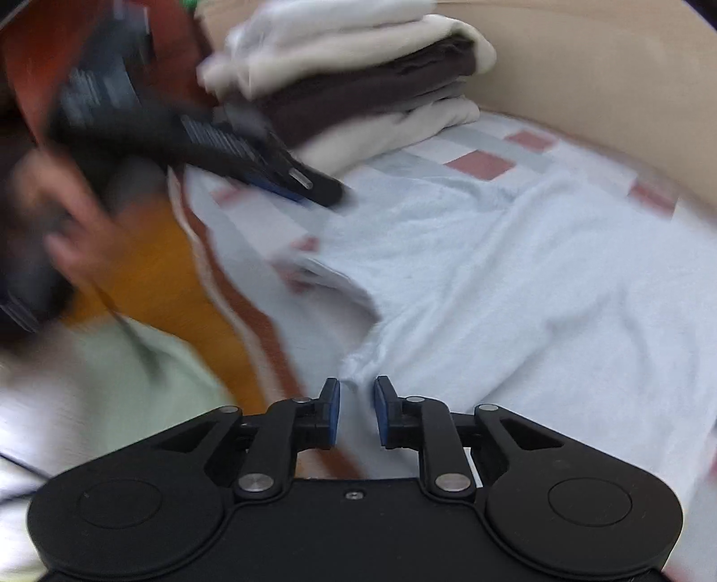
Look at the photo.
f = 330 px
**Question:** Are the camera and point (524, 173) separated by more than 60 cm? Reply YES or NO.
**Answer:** NO

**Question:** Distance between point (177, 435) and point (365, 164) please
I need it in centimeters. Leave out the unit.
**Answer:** 42.6

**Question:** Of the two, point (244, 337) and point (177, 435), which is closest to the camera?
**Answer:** point (177, 435)

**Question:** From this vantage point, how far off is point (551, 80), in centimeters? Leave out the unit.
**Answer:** 36.2

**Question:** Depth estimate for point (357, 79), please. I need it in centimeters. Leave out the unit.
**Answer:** 32.5

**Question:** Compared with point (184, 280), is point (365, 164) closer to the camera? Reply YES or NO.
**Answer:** NO

